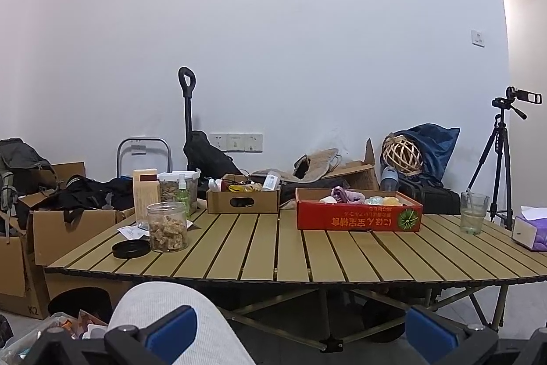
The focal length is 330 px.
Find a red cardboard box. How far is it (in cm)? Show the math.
Location: (358, 215)
Edges: (296, 208), (422, 211)
Apparent size = √((422 − 296)² + (211 − 208)²) = 126 px
Real size ≈ 32.6 cm
Depth = focal length × real size ÷ apparent size = 330 × 32.6 ÷ 126 = 85.4 cm
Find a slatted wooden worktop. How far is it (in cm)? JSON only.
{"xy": [349, 252], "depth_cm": 67.4}
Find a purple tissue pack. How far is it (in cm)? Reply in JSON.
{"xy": [540, 233], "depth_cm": 66.4}
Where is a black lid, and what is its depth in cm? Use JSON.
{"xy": [130, 249], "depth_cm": 61.2}
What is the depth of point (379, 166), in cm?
157.9
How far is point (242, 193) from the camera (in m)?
0.958
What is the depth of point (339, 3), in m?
1.363
